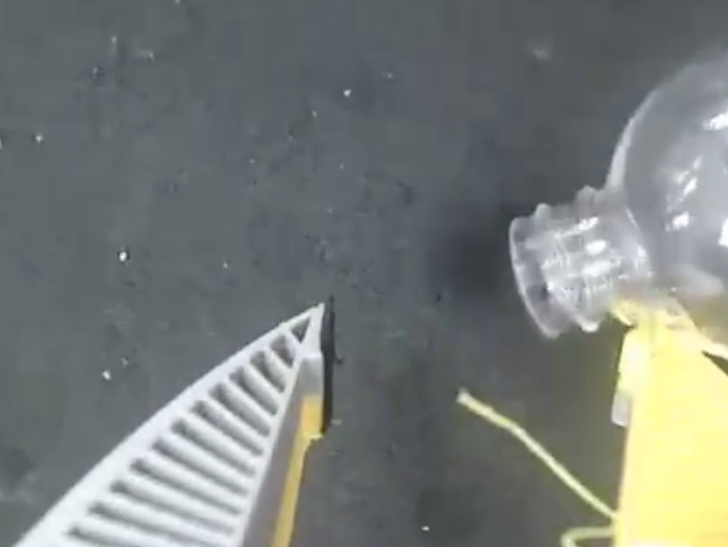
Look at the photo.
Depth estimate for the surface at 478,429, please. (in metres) approximately 0.151 m
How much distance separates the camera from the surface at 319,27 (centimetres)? approximately 14.3 cm
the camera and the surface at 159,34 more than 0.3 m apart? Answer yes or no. no
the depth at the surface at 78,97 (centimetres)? approximately 16.7 cm
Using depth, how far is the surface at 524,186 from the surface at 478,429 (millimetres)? approximately 47 mm
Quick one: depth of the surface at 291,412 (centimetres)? approximately 11.0 cm
